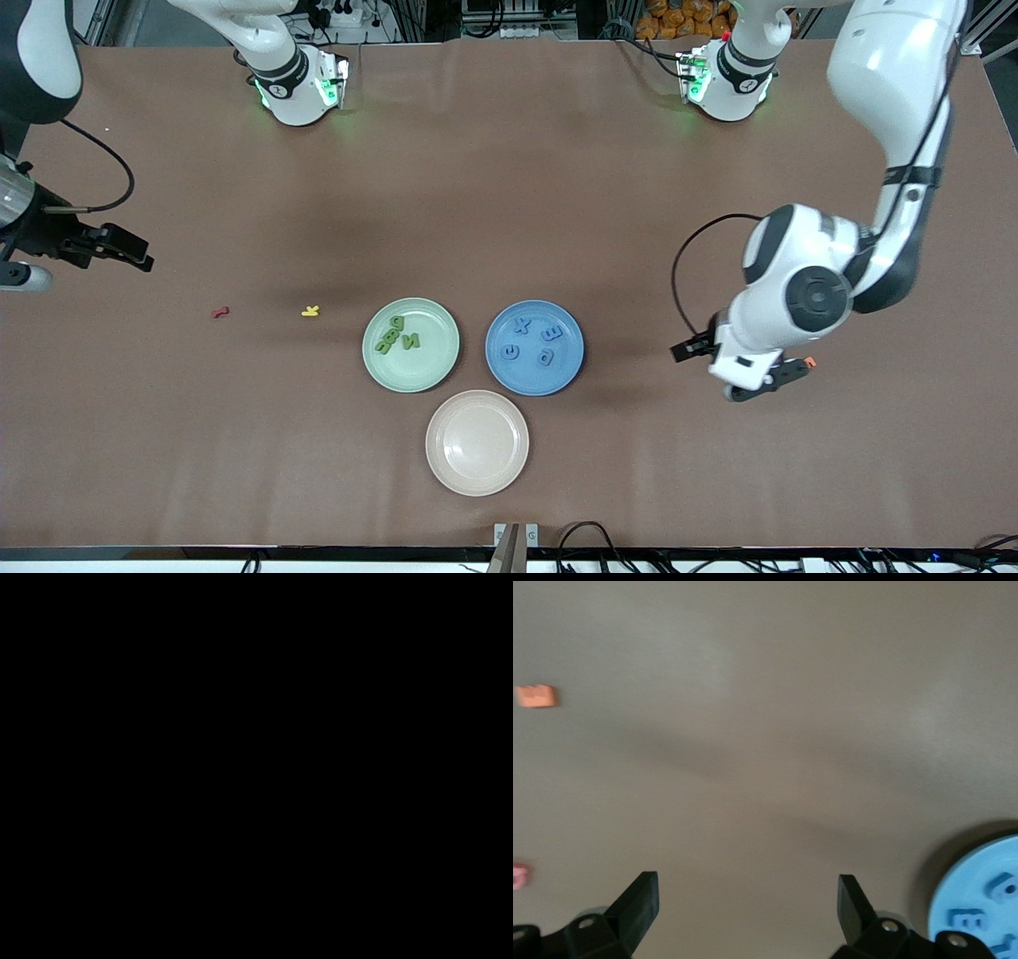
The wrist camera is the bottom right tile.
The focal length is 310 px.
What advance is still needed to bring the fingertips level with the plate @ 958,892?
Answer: 6.2 inches
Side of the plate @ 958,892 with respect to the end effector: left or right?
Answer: Right
